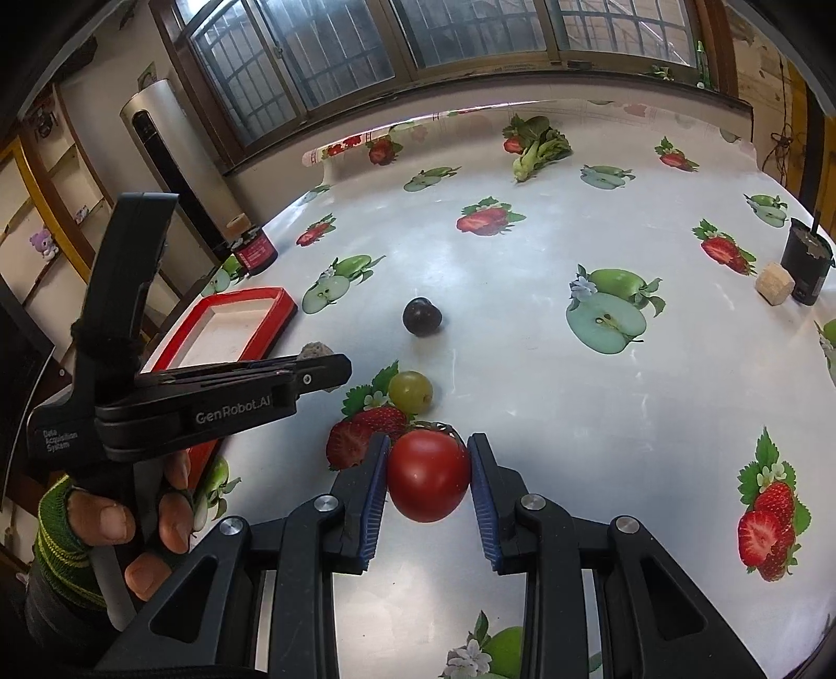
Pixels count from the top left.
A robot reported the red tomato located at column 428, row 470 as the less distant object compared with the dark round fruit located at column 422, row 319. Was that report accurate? yes
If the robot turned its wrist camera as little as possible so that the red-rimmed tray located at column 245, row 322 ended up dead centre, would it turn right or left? left
